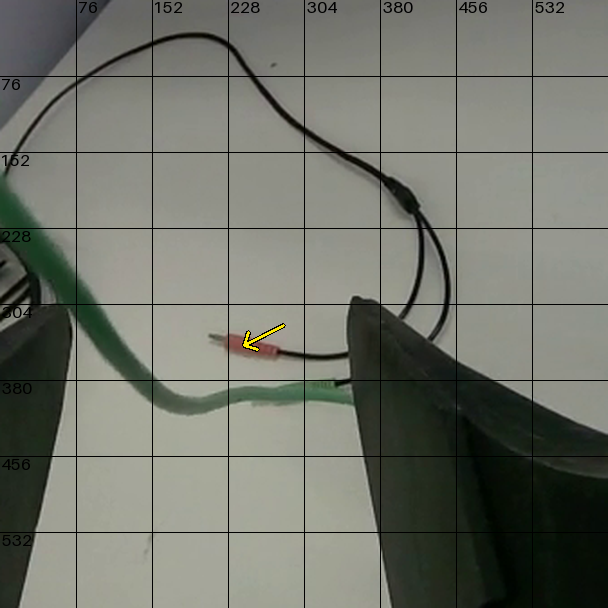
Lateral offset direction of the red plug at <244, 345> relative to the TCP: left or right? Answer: right
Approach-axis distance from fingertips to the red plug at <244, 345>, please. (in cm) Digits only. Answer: 12
